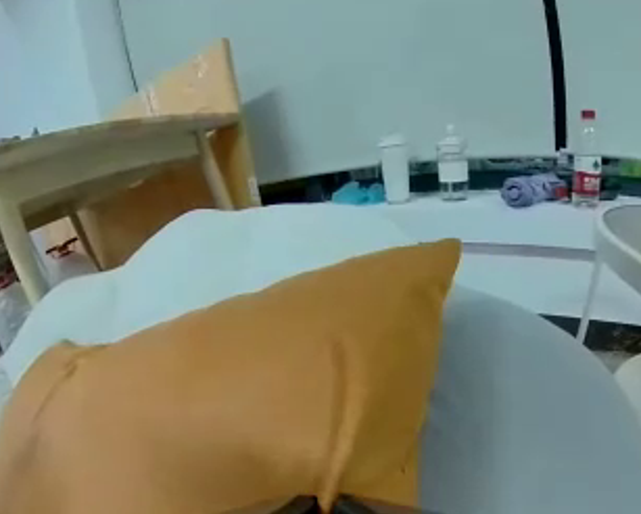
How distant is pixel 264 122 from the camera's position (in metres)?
1.204

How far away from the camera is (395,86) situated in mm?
948

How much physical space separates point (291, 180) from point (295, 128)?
194 millimetres

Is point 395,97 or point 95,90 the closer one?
point 395,97

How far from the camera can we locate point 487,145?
0.875m

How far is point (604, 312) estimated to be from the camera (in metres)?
0.643

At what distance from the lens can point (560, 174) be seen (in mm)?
799

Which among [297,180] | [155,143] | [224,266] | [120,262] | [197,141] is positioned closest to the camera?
[224,266]

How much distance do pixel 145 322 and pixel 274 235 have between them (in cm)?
20.6

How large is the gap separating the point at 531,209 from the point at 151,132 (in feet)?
3.063

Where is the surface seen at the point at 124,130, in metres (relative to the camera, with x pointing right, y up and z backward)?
(-0.427, 0.299, -0.646)

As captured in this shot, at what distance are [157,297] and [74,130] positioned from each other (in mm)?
422

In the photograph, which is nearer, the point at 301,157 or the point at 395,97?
the point at 395,97

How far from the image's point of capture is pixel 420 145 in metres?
0.970

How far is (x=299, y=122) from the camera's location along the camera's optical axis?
1139mm

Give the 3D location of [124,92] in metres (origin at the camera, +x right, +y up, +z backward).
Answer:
(-0.952, 0.858, -1.420)

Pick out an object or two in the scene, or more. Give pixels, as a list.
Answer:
- pillow (216,389)

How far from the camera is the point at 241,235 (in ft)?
1.310
